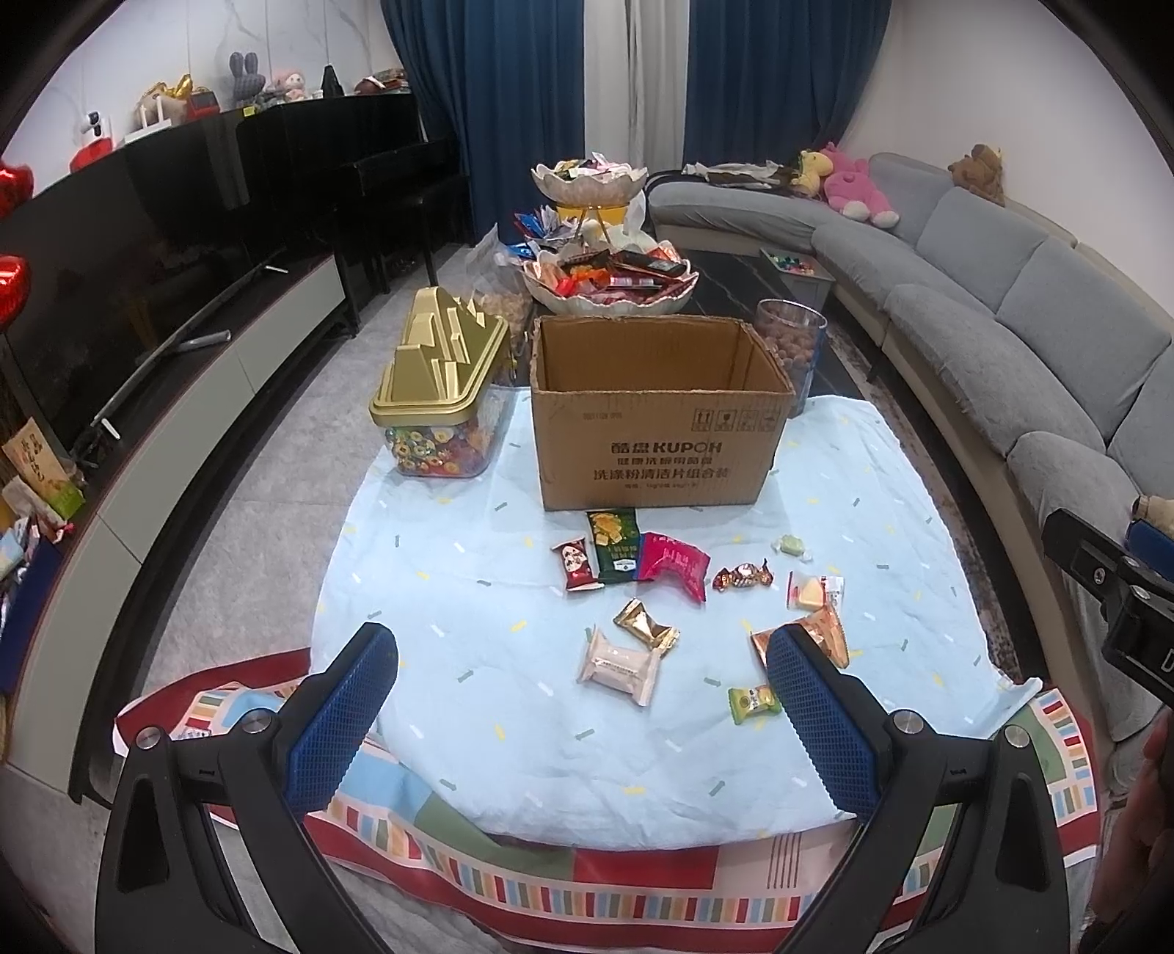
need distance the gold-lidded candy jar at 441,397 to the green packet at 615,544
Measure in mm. Estimated: 230 millimetres.
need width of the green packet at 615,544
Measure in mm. It measures about 45 millimetres.
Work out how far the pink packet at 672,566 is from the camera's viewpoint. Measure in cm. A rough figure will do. Somewhere near 40 centimetres.
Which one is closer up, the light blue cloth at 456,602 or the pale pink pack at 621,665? It looks like the pale pink pack is nearer.
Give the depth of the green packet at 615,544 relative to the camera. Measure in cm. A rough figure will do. Close to 43 centimetres.
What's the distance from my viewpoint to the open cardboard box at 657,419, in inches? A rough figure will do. Around 15 inches.
